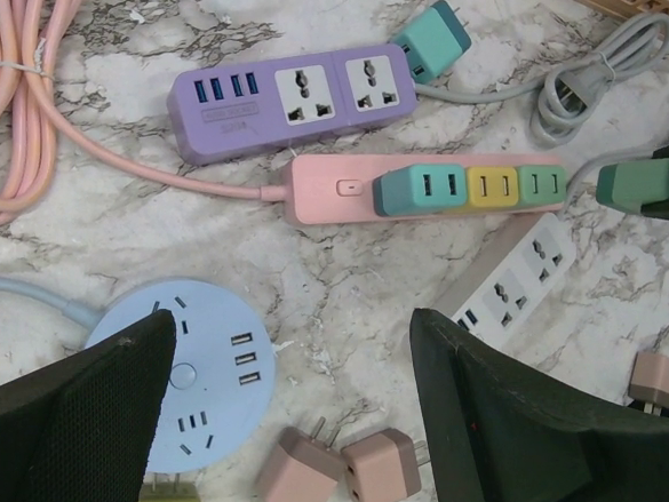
* **deeper of the surface at (x=52, y=321) and the surface at (x=472, y=84):** The surface at (x=472, y=84).
* **Euclidean distance the surface at (x=443, y=8) to the surface at (x=111, y=58):** 22.9 centimetres.
* **the surface at (x=111, y=58) camera depth:** 28.8 centimetres.
* **the surface at (x=443, y=8) depth (from camera):** 35.7 centimetres.
* **depth order the surface at (x=268, y=109) vs the surface at (x=359, y=423) - farther:** The surface at (x=359, y=423).
* **Euclidean distance the surface at (x=268, y=109) to the surface at (x=52, y=321):** 17.4 centimetres.
* **measured depth of the surface at (x=359, y=129):** 34.5 centimetres.
* **d(the surface at (x=359, y=129), the surface at (x=472, y=84)):** 11.9 centimetres.
